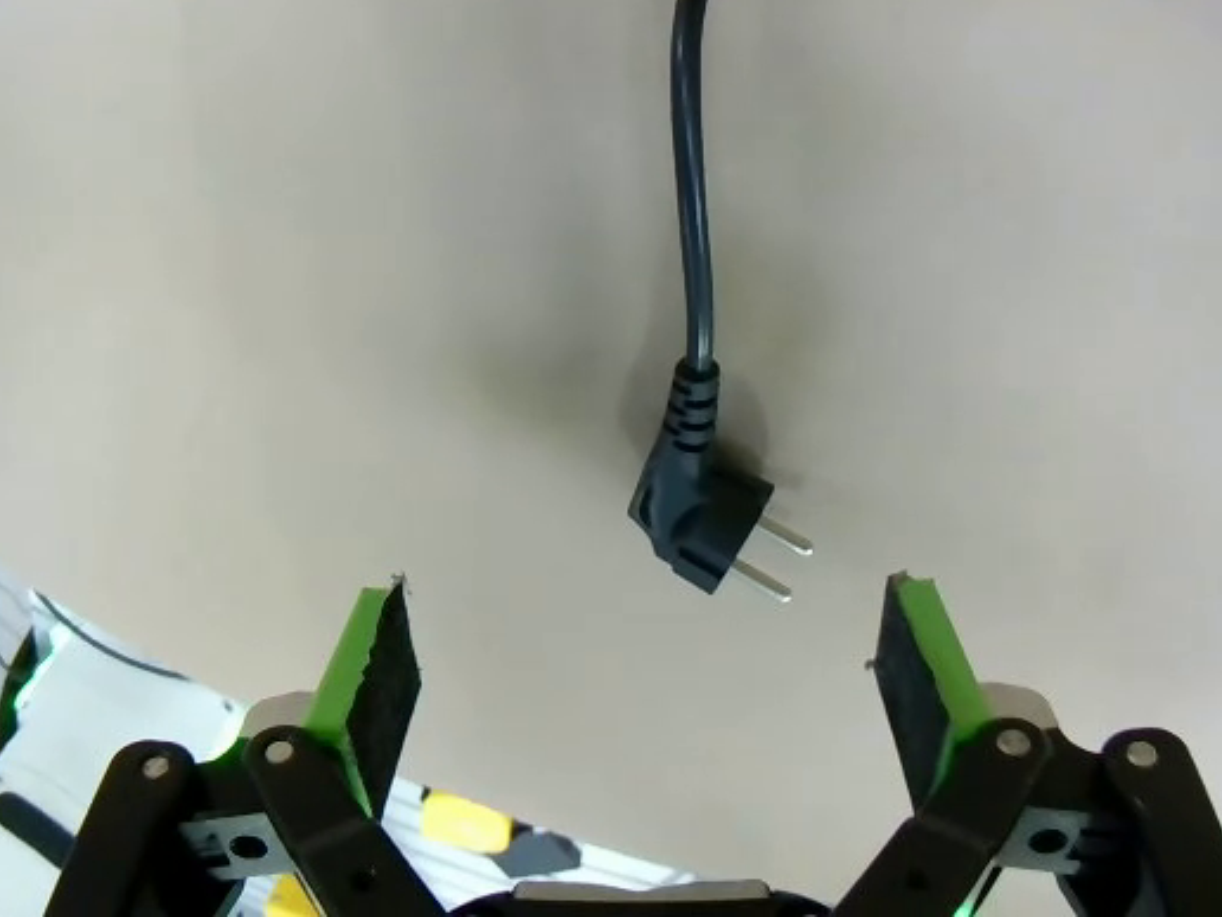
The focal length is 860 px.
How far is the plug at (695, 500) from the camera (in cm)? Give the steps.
Real span ≈ 3.3 cm
Edge pixels: (644, 528), (749, 472)
Span in the image = √((749 − 644)² + (528 − 472)²) = 119 px
Distance from the camera = focal length × real span / span in the image = 860 × 3.3 / 119 = 23.8 cm
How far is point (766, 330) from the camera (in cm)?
23.2
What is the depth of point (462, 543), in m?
0.271
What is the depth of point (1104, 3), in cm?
18.6
